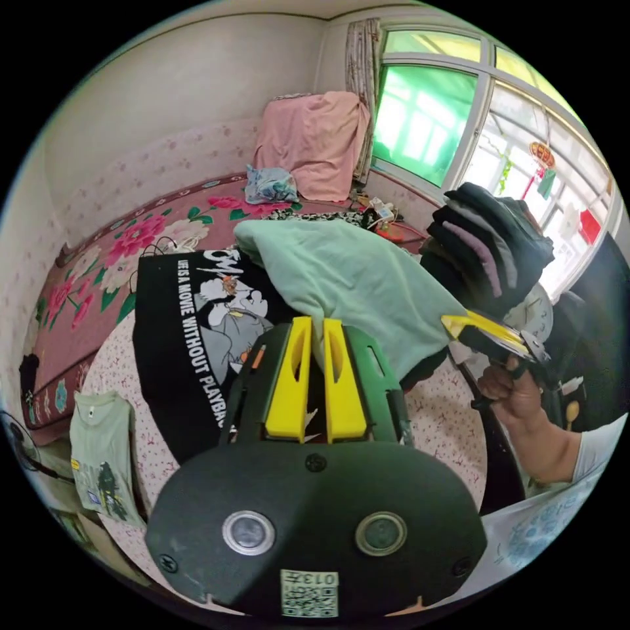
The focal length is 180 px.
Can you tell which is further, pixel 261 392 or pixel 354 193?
pixel 354 193

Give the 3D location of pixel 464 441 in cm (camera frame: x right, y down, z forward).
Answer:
(48.7, 40.3, 41.2)

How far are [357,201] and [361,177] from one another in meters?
0.257

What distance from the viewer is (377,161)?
108.4 cm

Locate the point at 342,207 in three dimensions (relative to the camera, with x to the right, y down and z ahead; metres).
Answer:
(0.160, -0.738, 1.076)

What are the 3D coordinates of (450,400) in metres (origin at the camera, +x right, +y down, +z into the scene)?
(0.443, 0.268, 0.490)

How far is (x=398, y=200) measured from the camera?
1.029 metres

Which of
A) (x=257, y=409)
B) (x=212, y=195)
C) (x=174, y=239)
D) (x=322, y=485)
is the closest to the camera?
(x=322, y=485)

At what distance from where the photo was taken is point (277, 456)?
4.7 cm

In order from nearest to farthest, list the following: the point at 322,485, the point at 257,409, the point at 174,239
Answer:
the point at 322,485
the point at 257,409
the point at 174,239

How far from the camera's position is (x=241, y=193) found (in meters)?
1.089

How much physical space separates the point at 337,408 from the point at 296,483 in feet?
0.112

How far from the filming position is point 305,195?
1.089 metres

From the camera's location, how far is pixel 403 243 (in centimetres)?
85.7

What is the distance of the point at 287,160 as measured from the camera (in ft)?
3.481

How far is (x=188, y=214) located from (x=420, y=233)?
1451 millimetres

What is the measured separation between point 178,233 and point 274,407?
111.3 cm

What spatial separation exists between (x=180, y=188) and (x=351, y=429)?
85.84 inches

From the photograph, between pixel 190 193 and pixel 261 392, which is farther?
pixel 190 193

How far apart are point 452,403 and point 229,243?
1.081 metres

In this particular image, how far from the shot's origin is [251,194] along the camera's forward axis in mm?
993

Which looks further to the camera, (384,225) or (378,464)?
(384,225)

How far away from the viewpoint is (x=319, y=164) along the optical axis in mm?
1024
